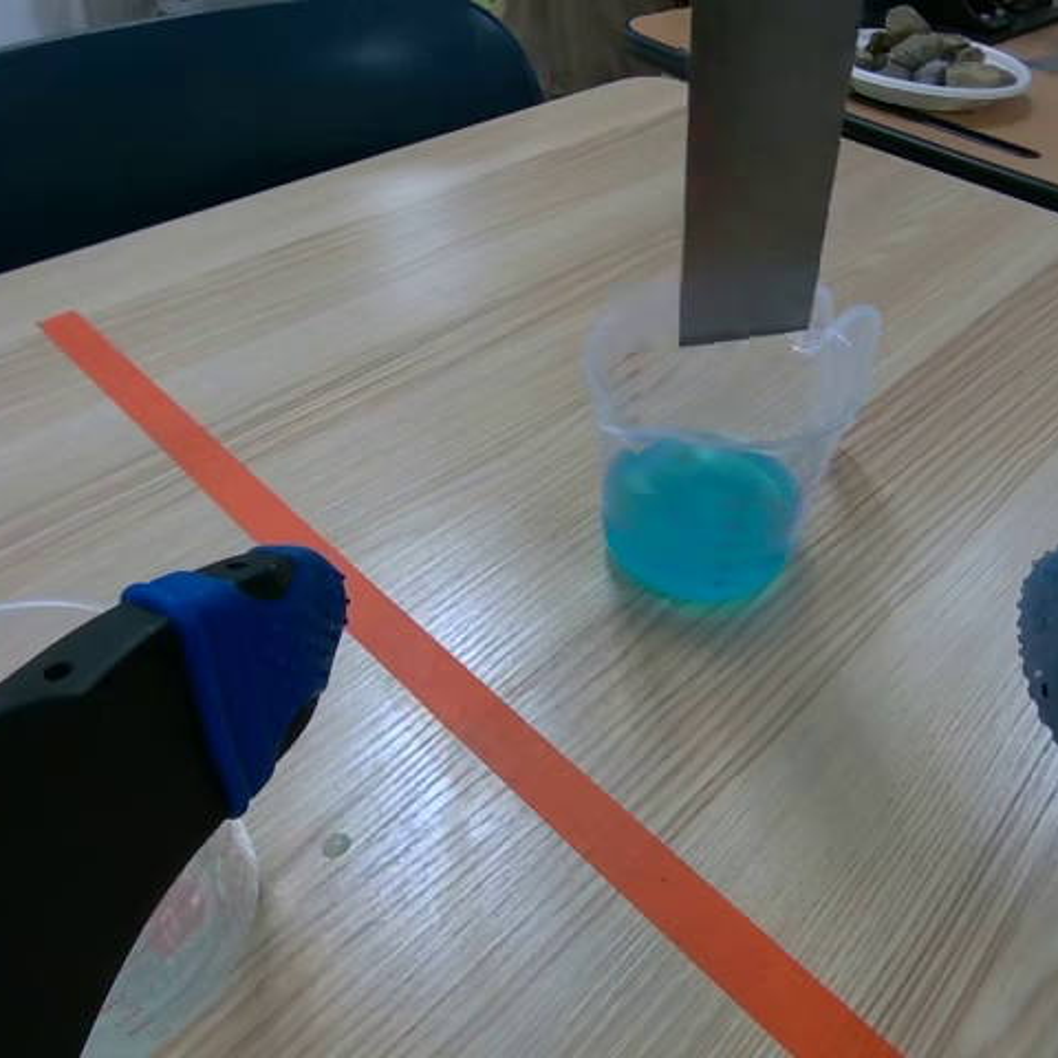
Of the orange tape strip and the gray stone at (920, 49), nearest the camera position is the orange tape strip.
